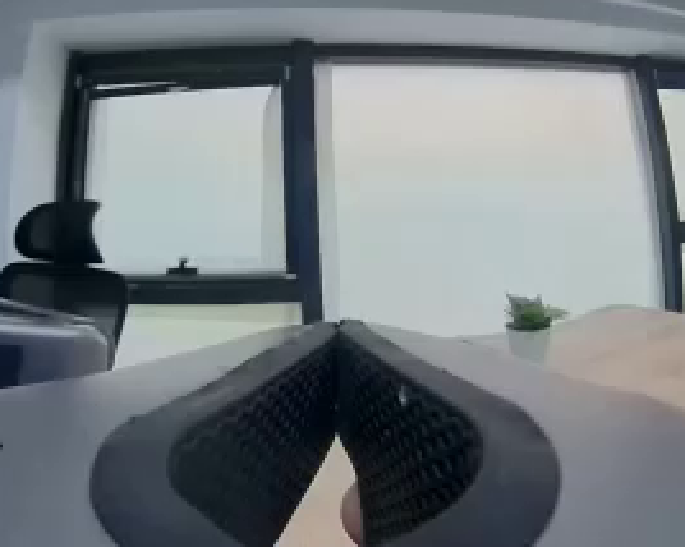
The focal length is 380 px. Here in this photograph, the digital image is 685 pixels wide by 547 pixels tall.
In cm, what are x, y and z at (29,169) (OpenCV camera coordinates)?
(-103.8, -26.7, 103.8)

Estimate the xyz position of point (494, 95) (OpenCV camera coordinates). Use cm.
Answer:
(65.1, -70.8, 142.8)

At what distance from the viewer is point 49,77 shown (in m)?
1.042

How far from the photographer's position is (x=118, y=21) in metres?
0.963

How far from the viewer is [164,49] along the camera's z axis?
1197 millimetres

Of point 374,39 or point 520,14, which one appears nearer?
point 520,14

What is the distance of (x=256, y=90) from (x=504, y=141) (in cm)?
102.9

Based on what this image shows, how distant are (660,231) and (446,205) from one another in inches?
44.58

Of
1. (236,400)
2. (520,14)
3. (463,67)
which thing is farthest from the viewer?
(463,67)

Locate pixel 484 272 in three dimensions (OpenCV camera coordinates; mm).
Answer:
(559, 12, 1522)

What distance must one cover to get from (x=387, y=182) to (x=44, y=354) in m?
1.388

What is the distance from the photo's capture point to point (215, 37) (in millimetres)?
1146

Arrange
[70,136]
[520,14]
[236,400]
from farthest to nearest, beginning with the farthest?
[70,136] → [520,14] → [236,400]

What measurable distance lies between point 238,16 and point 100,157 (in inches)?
30.08

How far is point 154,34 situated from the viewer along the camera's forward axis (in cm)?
108.0

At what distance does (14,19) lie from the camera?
86.7cm

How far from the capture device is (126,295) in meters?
0.891

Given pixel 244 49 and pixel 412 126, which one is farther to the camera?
pixel 412 126

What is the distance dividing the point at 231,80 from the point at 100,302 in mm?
885

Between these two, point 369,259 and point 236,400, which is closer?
point 236,400

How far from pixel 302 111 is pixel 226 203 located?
0.439m

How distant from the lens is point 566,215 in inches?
60.54

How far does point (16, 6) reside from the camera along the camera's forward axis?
0.860 meters
